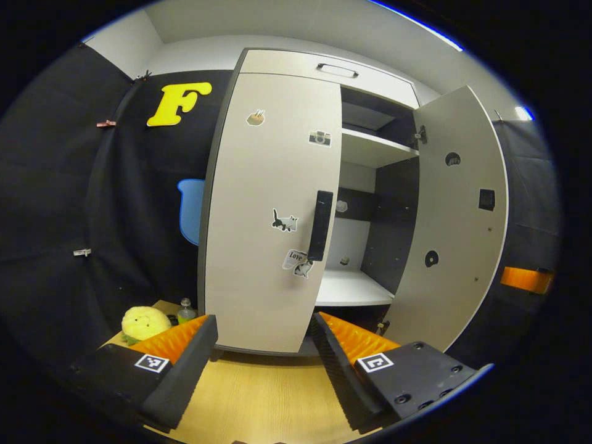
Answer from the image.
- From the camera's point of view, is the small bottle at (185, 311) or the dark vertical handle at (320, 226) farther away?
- the small bottle
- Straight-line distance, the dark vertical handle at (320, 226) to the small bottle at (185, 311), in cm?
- roughly 51.3 cm
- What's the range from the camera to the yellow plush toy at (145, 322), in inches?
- roughly 16.5 in
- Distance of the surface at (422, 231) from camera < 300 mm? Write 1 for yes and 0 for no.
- 0
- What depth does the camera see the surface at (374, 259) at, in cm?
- roughly 65.6 cm
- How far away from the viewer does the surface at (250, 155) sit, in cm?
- roughly 35.5 cm
